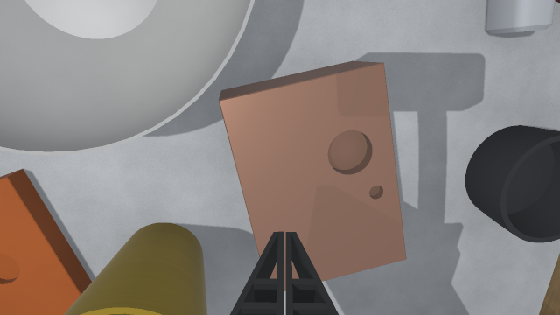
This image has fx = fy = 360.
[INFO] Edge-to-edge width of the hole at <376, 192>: 0.3 in
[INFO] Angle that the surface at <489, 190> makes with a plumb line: 2 deg
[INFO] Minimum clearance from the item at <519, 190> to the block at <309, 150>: 2.6 in
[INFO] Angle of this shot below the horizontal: 72 deg
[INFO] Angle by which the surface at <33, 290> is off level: 0 deg
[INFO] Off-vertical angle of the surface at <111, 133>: 15 deg
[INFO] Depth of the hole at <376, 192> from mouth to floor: 0.2 in
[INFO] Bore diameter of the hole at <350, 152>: 0.9 in
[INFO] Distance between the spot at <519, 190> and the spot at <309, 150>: 6.9 in
